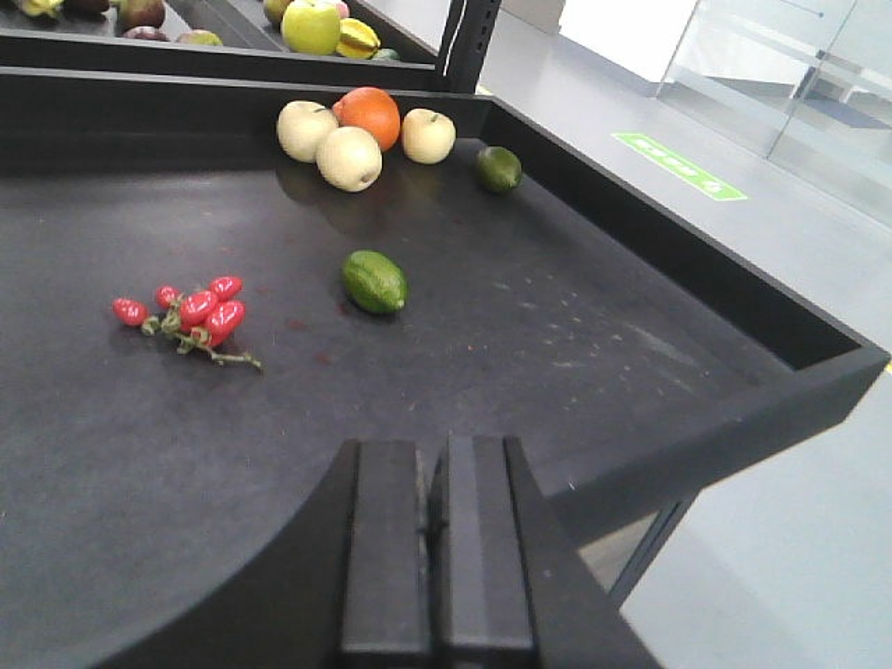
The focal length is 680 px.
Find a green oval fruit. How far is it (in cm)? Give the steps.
Location: (377, 285)
Opposite edges: (355, 302), (393, 263)
Size in the image = √((393 - 355)² + (302 - 263)²) = 54 px
Real size ≈ 5.4 cm
Distance from the camera = focal length · real size / size in the image = 680 · 5.4 / 54 = 68.0 cm
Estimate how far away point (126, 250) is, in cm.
67.5
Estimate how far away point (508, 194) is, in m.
1.03
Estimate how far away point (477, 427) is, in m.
0.59
